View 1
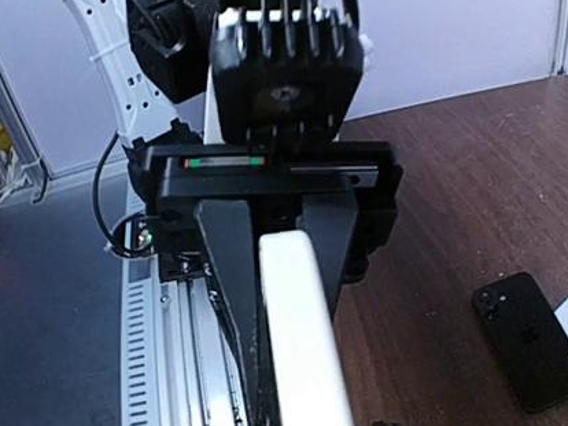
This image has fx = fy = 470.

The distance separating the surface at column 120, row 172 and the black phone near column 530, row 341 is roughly 24.6 inches.
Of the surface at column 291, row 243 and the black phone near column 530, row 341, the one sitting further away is the black phone near column 530, row 341.
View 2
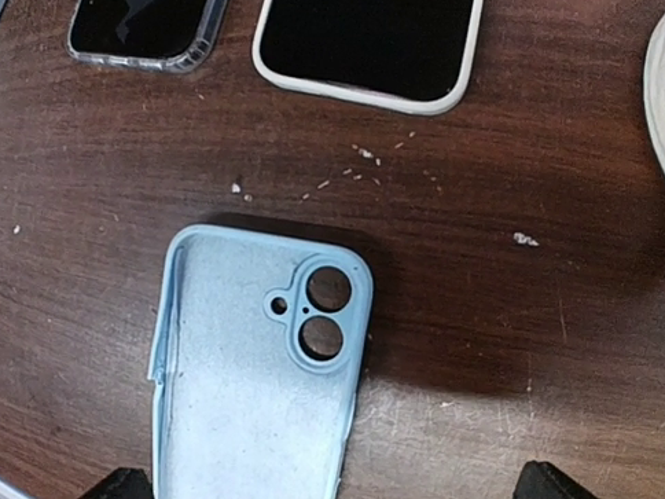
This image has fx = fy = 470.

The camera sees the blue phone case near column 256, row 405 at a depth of 6.6 inches.
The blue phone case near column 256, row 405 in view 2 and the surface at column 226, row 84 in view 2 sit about 4.8 inches from each other.
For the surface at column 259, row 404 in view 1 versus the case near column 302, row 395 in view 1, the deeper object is the surface at column 259, row 404 in view 1.
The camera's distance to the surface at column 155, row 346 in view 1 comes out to 18.2 inches.
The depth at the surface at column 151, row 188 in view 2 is 6.9 inches.
